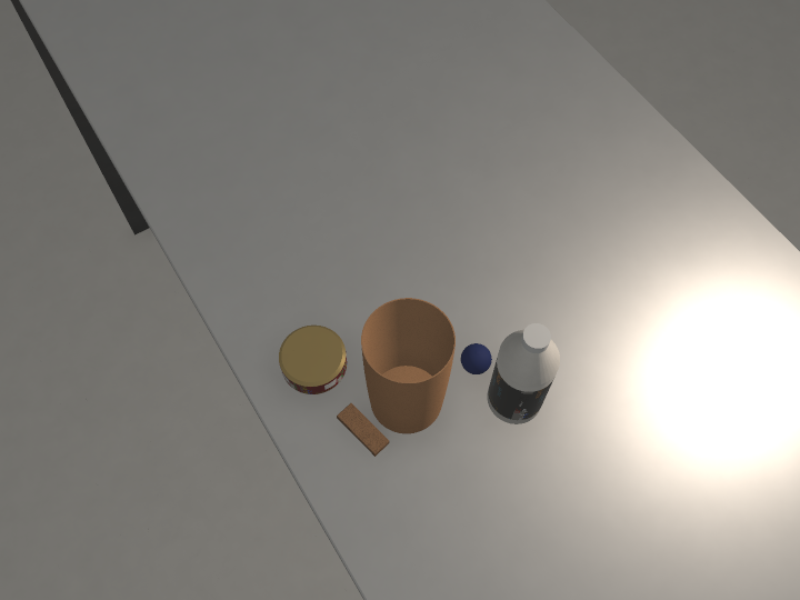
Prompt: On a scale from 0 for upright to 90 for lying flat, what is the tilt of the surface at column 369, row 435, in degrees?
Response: Approximately 90°.

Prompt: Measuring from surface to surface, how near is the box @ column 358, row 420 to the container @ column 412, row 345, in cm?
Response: Approximately 0.9 cm.

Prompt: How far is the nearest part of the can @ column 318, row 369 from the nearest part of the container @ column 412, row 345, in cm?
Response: Approximately 3.8 cm.

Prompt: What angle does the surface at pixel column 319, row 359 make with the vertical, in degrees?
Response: Approximately 90°.

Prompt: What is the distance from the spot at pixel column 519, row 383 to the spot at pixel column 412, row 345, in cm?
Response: Approximately 15.4 cm.

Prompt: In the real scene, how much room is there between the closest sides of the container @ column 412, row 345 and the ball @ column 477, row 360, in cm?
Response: Approximately 3.4 cm.

